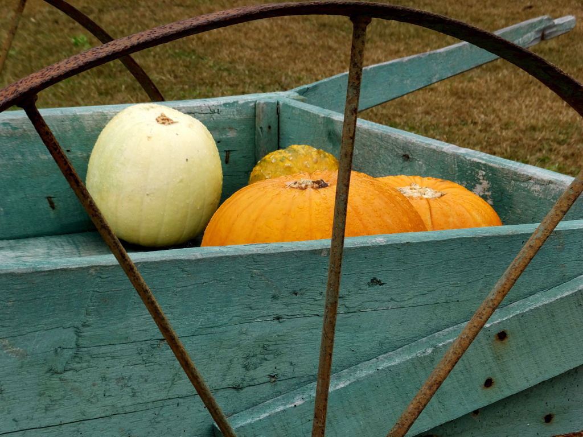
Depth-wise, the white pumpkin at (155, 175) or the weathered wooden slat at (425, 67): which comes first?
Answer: the white pumpkin
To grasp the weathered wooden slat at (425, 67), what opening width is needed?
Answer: 0.07 metres
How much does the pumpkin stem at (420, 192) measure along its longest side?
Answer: 0.08 metres
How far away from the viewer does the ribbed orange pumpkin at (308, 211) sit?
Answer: 1.31 metres
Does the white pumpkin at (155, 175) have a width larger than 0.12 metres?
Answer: yes
